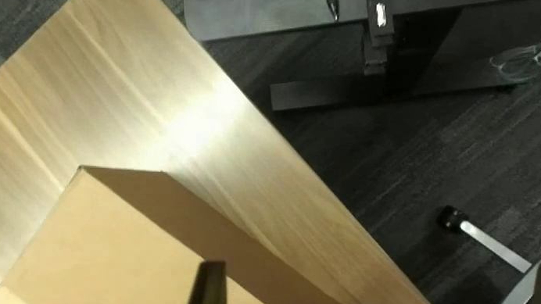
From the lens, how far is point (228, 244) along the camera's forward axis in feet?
2.065

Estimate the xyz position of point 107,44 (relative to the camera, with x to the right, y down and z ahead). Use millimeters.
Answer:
(-226, -148, 813)

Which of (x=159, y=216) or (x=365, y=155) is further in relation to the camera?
(x=365, y=155)

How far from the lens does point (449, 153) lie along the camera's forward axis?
1.460 m

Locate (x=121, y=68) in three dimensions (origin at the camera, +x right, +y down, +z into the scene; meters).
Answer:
(-0.206, -0.115, 0.809)

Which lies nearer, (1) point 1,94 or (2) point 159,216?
(2) point 159,216

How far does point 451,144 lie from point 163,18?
2.978 feet

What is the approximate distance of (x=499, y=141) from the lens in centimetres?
144.7

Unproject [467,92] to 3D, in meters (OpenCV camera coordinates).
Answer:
(0.489, -0.145, 1.438)

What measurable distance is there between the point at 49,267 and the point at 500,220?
1.199 metres

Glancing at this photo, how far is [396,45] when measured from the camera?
0.984 meters

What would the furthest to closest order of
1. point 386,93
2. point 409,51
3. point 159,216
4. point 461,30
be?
point 461,30 → point 386,93 → point 409,51 → point 159,216

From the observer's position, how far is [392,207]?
1468 millimetres

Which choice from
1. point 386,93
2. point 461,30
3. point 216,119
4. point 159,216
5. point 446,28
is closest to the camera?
point 159,216

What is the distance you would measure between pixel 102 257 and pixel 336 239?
13.32 inches

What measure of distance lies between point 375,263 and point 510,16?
0.961m

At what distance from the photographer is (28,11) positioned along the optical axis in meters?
1.631

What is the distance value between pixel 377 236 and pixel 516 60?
65.8cm

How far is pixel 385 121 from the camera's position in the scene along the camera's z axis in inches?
58.48

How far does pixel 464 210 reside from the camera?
4.740 feet

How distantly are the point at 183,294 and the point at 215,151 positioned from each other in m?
0.302

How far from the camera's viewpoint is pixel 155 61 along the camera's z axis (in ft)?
2.635

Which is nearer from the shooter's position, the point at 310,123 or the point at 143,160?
the point at 143,160
